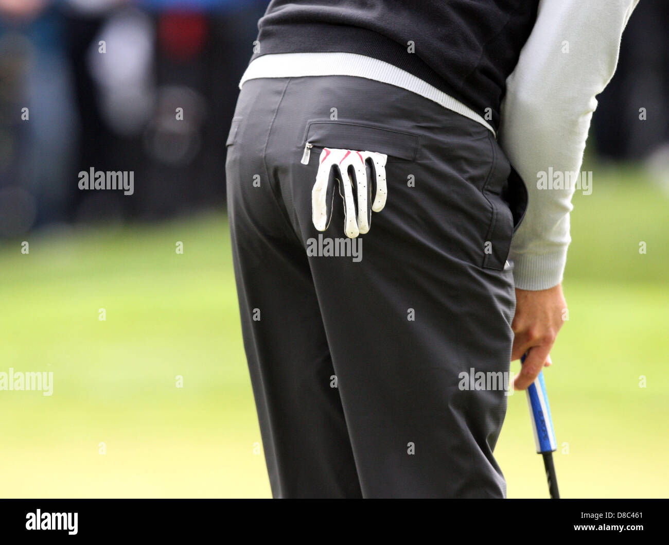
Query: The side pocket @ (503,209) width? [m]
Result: 0.04
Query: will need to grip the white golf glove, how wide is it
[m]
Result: 0.11
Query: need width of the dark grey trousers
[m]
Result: 0.34
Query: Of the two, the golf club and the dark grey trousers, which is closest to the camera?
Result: dark grey trousers
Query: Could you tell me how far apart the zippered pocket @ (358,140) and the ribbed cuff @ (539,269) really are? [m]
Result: 0.32
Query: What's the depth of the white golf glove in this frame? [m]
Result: 1.66
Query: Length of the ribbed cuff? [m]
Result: 0.07
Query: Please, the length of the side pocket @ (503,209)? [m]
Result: 0.16
